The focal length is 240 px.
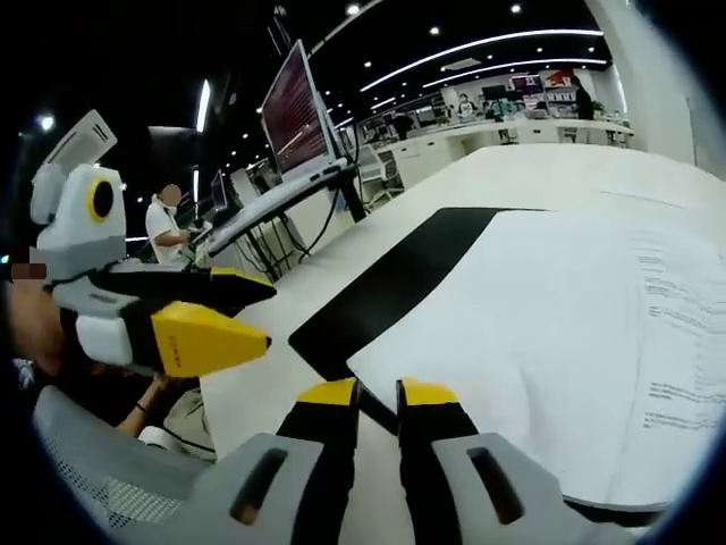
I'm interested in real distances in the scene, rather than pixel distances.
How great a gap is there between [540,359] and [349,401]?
11.4 cm

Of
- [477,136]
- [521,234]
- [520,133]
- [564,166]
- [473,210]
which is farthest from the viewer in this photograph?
[477,136]

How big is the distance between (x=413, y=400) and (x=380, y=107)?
247.65 inches

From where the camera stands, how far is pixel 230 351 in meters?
0.080

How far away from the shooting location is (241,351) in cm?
8.2

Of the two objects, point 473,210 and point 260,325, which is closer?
point 260,325

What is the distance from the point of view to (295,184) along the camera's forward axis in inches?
13.21

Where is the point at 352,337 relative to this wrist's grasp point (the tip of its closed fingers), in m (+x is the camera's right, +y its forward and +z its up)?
(-0.022, 0.083, 0.009)

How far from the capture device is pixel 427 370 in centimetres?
14.7

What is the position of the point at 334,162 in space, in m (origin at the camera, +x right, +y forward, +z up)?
(-0.060, 0.344, 0.181)

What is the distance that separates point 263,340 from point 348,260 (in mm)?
267

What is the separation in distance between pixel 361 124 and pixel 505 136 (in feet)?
11.131

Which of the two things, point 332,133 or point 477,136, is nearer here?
point 332,133

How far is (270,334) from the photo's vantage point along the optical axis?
264 mm

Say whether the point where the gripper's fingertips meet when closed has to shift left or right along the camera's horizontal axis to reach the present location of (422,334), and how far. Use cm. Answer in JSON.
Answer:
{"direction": "right", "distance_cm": 3.4}

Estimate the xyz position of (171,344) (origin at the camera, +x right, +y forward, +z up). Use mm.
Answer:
(-76, 65, -25)

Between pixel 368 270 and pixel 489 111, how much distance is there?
5.910 meters

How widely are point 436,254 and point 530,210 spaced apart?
16.2cm

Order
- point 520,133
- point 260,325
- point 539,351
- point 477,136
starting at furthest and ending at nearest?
point 477,136 > point 520,133 > point 260,325 > point 539,351

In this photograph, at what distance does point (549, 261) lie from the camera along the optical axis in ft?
0.578

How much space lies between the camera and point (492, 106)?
12.637ft

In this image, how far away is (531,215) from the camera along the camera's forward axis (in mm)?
255

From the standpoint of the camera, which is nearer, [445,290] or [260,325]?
[445,290]

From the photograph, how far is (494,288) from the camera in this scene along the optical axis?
18.4 cm

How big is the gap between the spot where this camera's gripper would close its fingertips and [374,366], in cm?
4.3

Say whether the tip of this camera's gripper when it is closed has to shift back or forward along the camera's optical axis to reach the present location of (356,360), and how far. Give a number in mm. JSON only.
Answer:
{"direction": "forward", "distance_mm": 55}

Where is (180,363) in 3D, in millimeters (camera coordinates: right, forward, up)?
(-76, 68, -34)
